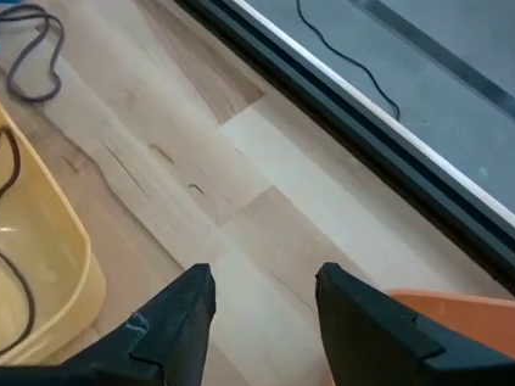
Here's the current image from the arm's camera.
<question>To center the orange basket at <479, 319> on the gripper's axis, what sideways and vertical motion is required? No need to be exact. Say it as you would aloud.</question>
<answer>Nine centimetres to the right, then four centimetres down</answer>
<question>Compute the distance along the gripper's forward axis from the finger tips to the orange basket at <479, 319>. No need to be exact. Say it as you would aloud.</question>
<answer>Four centimetres</answer>
